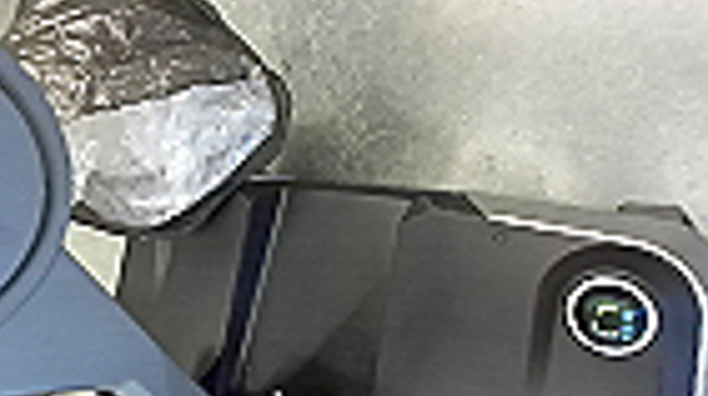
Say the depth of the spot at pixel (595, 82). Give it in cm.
57 centimetres
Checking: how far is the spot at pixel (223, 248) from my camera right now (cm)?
53 centimetres
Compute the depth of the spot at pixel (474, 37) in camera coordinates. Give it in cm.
65 centimetres
